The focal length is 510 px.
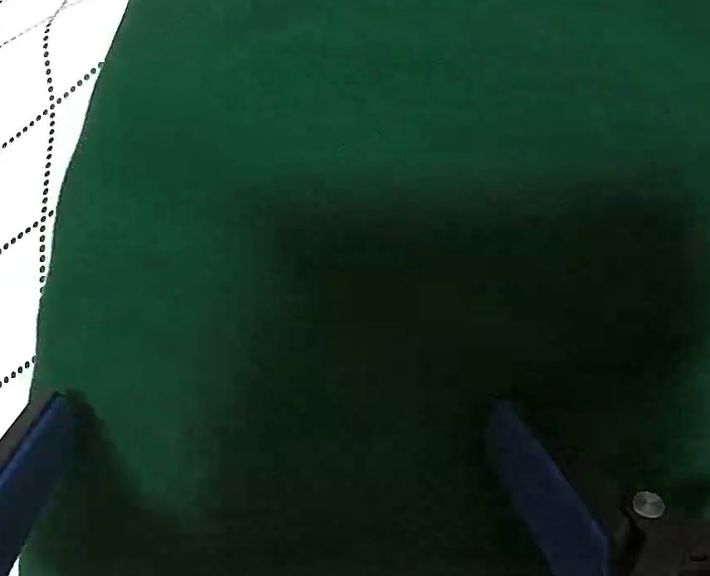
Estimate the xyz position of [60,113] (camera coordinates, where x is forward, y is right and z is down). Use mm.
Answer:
(197, -133, -79)

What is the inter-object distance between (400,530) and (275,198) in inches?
3.37

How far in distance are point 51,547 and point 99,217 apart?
0.092m

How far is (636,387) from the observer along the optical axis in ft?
0.395

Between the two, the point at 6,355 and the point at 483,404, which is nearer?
the point at 483,404

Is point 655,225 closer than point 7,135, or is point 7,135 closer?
point 655,225

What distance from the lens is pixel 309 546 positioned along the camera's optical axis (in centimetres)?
11.5

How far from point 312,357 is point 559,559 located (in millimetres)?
75

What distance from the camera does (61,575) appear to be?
0.105 m

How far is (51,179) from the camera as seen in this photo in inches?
7.51

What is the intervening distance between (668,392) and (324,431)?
9.2cm

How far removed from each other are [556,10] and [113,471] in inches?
7.02

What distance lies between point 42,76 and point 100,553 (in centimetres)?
21.6

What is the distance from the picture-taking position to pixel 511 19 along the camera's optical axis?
13.2 centimetres

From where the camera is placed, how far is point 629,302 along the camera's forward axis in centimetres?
12.1

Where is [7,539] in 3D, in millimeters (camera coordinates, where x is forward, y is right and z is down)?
(71, -62, 49)

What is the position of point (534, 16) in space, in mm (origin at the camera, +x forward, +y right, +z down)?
(132, 57, -79)

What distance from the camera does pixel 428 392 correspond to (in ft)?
0.409

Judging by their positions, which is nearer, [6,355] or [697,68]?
[697,68]

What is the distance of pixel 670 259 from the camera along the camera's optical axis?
11.8cm

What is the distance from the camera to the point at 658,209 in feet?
0.393
